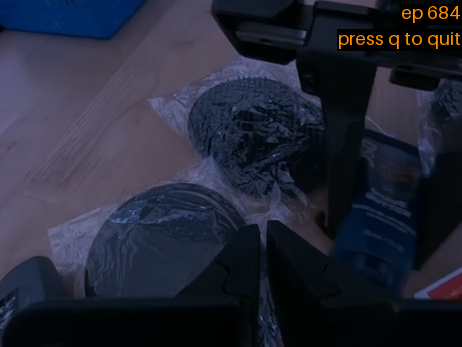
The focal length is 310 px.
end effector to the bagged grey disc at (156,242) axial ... 0.025 meters
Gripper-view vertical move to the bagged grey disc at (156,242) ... down
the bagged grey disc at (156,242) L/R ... left
